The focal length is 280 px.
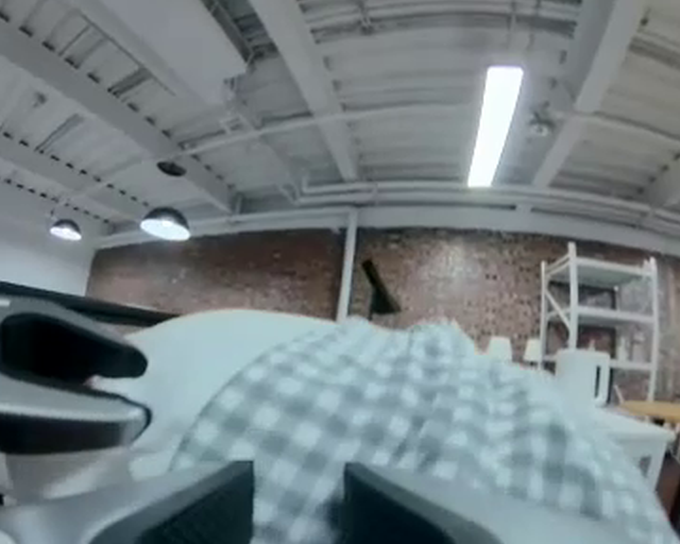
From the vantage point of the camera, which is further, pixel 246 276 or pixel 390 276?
pixel 246 276

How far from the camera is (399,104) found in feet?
7.725

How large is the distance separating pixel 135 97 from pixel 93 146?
1248 millimetres

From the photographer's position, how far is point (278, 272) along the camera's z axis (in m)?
3.571

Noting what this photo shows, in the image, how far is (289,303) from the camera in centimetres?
341.7

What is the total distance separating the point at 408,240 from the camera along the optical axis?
3248 millimetres

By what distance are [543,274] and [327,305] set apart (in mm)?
2334

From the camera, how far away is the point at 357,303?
320.5 cm

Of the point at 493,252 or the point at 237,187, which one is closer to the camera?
the point at 493,252

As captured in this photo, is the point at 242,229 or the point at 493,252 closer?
the point at 493,252

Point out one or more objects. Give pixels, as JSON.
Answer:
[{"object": "checked cloth", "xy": [446, 407]}]

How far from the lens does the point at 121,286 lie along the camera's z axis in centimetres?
438.1

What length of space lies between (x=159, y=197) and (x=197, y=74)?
305.2 cm

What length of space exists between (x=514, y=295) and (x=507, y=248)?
1.672 feet

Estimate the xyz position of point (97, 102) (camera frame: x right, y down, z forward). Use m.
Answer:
(-2.062, -1.637, 1.892)

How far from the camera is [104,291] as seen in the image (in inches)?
177.48

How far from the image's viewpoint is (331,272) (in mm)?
3387

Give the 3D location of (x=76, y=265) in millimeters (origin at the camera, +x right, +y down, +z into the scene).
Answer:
(-5148, -358, 4302)
